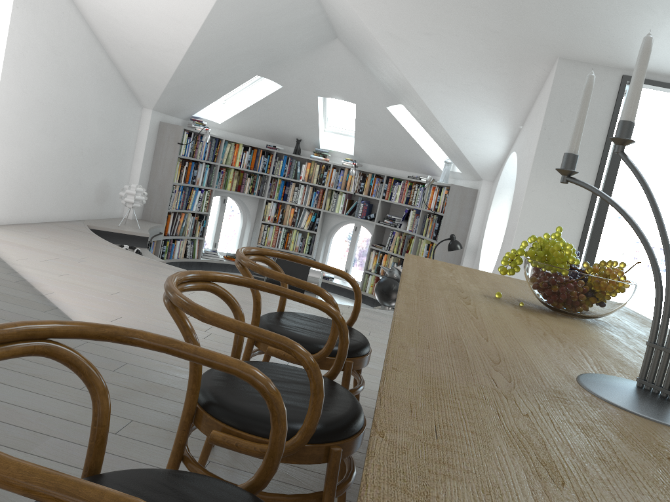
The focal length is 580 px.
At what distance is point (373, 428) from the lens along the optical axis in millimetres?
675

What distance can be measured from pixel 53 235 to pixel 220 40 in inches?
102

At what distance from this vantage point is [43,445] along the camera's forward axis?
196 centimetres

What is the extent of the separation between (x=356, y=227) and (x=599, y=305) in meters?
7.96

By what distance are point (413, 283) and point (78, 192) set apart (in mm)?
5725

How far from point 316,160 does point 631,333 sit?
7.77 metres

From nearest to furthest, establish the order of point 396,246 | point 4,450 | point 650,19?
point 4,450 < point 650,19 < point 396,246

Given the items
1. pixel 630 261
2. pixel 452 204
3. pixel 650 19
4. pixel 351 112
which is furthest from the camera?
pixel 351 112

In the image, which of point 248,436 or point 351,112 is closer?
point 248,436

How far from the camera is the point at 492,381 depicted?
3.16ft

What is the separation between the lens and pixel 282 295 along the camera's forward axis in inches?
71.3

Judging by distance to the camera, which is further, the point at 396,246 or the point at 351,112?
the point at 351,112

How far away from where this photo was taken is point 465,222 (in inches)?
291

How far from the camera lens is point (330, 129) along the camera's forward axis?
9449 millimetres

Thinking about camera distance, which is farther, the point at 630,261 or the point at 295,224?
the point at 630,261

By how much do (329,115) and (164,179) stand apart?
15.2 metres

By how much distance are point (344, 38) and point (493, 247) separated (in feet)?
9.97

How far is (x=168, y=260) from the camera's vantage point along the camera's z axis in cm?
830

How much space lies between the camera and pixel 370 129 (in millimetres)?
8692

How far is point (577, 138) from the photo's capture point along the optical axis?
1240 millimetres

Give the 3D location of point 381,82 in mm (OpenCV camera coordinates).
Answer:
(592, -2161, 7378)

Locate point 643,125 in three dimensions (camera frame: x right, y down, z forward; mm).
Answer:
(10120, -4120, 18951)

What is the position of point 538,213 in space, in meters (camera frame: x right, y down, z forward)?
(1.70, -0.31, 4.84)
